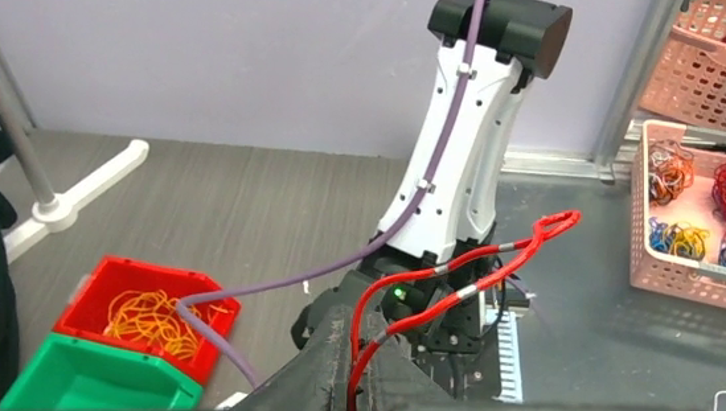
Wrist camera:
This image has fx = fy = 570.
Of the spot at pixel <369, 56> and the spot at pixel <614, 304>, which is a longer way from the camera? -> The farther one is the spot at pixel <369, 56>.
What's the z-distance of the spot at pixel <21, 216> from the camera? -> Approximately 85.9 centimetres.
The spot at pixel <124, 213> is how far from the camera? -> The camera is 88.3 centimetres from the spot at pixel <124, 213>.
Depth estimate for the spot at pixel <325, 155>, please. -> 98.5 centimetres.
Am I right that the spot at pixel <329, 354> is closer to the camera than the spot at pixel <274, 50>, or not? -> Yes.
How long would a straight line from the spot at pixel <325, 155> to the spot at pixel <614, 304> be? -> Around 50.9 centimetres.
